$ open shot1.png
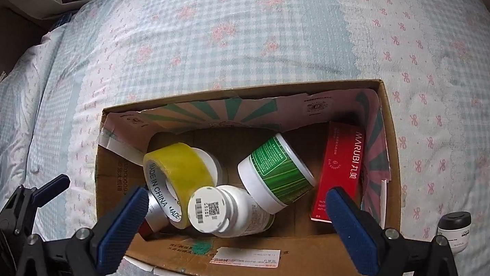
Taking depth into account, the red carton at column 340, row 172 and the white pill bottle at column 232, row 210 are 11 cm apart.
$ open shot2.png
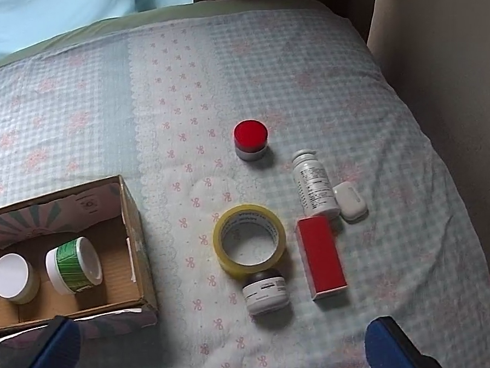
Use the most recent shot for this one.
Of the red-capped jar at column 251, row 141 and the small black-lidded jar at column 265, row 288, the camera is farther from the red-capped jar.
